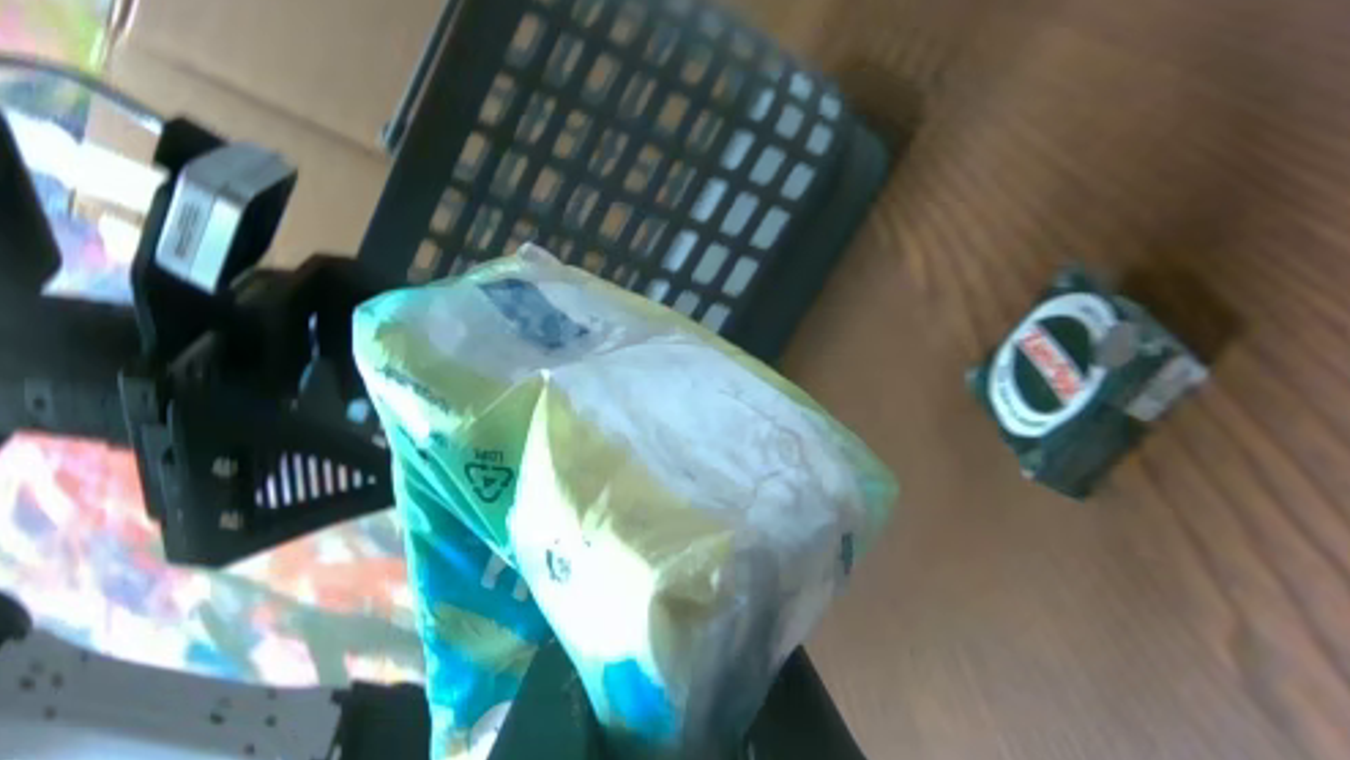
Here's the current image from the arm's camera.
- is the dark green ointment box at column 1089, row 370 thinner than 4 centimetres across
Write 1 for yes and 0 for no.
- 0
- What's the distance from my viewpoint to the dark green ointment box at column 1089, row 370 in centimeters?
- Depth: 29.5 centimetres.
